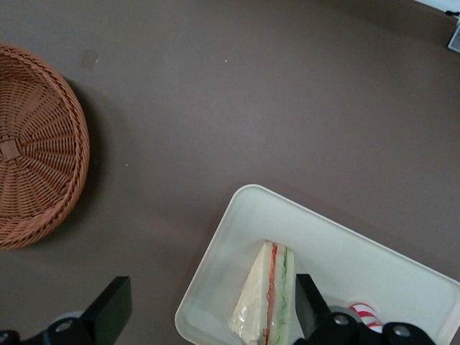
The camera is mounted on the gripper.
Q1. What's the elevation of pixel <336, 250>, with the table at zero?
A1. Measured up from the table, pixel <336, 250> is at 0.0 cm.

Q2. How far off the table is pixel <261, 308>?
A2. Pixel <261, 308> is 8.3 cm above the table.

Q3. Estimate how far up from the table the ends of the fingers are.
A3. The fingertips are 26.7 cm off the table.

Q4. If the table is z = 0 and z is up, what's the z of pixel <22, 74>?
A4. Relative to the table, the height of pixel <22, 74> is 2.7 cm.

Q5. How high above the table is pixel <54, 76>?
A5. Pixel <54, 76> is 6.0 cm above the table.

